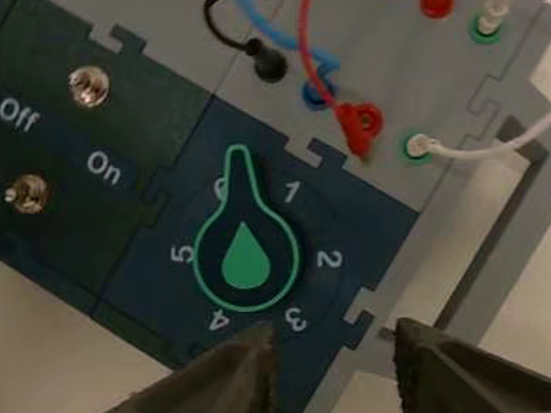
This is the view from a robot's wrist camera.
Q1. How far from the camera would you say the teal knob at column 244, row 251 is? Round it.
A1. roughly 23 cm

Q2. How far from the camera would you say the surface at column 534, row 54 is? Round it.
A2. roughly 24 cm

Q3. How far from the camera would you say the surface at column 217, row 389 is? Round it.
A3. roughly 10 cm

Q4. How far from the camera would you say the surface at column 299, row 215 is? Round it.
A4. roughly 25 cm

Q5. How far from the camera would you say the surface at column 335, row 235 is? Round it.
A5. roughly 25 cm

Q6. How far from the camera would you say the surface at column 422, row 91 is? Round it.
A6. roughly 25 cm

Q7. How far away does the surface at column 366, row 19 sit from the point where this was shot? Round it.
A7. roughly 25 cm

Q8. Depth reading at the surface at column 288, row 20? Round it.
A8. roughly 26 cm

